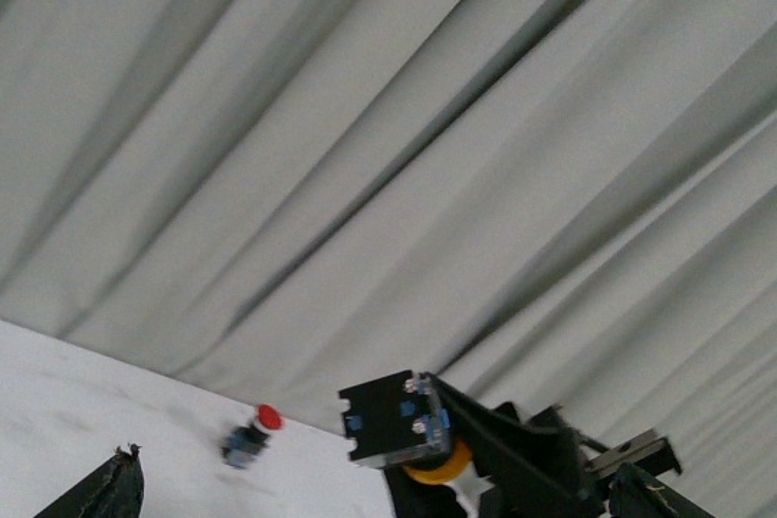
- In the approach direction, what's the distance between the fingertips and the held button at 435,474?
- roughly 13.4cm
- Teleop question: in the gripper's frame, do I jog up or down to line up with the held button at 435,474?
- down
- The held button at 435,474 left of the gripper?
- no
